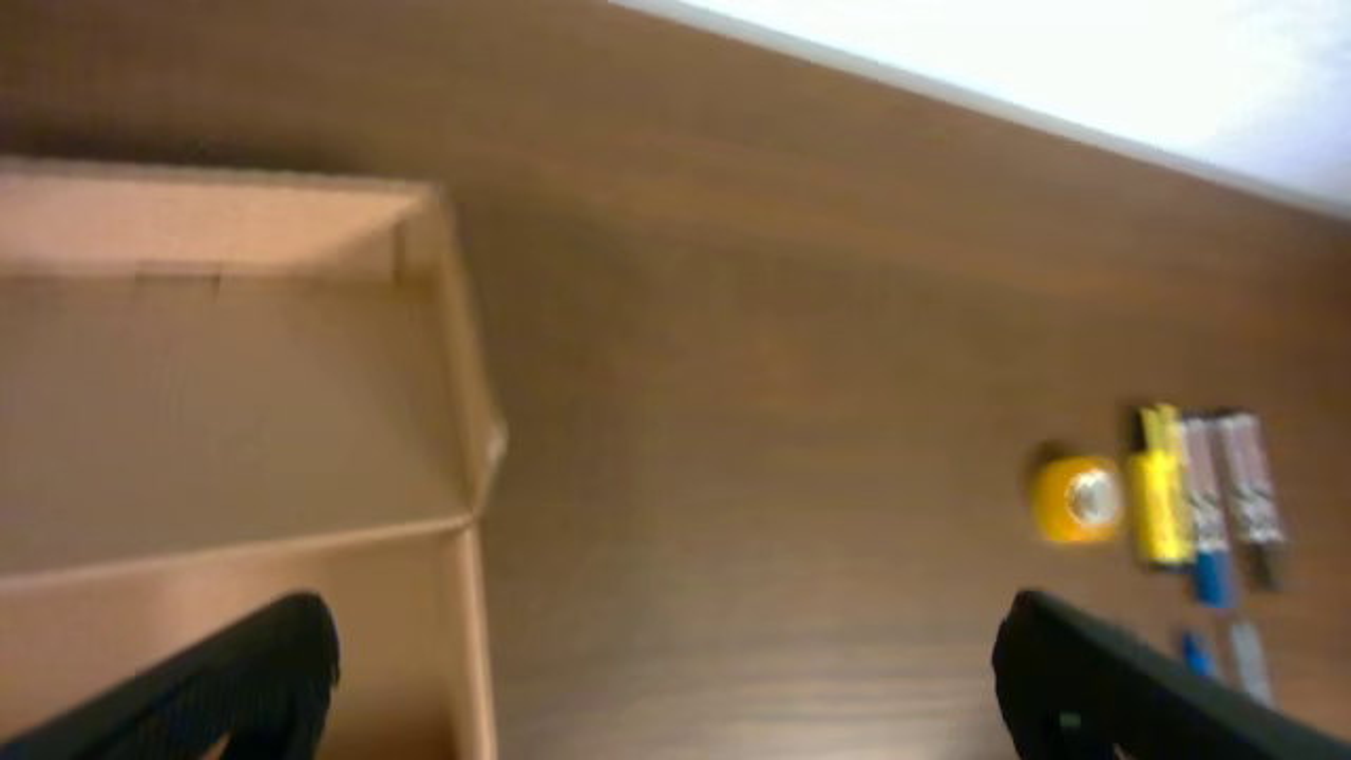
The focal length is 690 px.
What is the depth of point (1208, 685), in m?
0.066
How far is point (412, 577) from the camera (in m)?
0.305
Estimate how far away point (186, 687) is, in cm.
6.7
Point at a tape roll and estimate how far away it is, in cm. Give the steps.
Pixel: (1077, 495)
Endpoints: (1078, 457), (1078, 541)
Apparent size = 541 − 457 = 84 px
Physical size ≈ 5.5 cm
Depth = focal length × physical size / apparent size = 690 × 5.5 / 84 = 45.2 cm
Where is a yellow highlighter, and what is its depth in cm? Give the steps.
Pixel: (1155, 465)
Endpoints: (1147, 409), (1169, 565)
Apparent size = √((1169 − 1147)² + (565 − 409)²) = 158 px
Physical size ≈ 11.1 cm
Depth = focal length × physical size / apparent size = 690 × 11.1 / 158 = 48.5 cm
